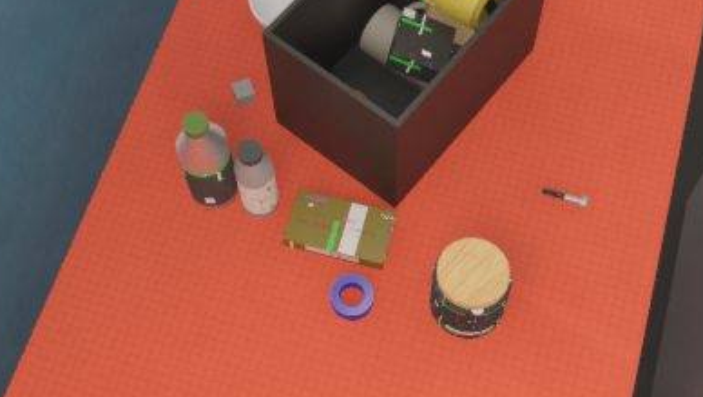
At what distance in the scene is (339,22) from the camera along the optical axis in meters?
1.451

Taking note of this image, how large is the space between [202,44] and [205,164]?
284 millimetres

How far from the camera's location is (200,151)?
1.318m

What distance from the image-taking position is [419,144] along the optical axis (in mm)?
1355

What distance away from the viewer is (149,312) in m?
1.394

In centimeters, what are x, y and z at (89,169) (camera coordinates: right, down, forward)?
(-43.7, -4.8, 186.5)

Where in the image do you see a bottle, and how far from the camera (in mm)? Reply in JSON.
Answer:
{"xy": [256, 180], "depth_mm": 1344}

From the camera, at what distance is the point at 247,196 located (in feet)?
4.548

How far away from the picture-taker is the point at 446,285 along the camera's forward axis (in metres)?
1.279

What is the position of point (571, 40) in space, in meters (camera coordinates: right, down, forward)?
(0.297, -0.213, 1.541)

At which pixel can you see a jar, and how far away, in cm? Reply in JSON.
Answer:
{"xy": [470, 287], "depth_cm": 127.8}

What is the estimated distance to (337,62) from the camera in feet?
5.018

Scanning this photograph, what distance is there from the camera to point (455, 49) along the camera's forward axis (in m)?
1.450
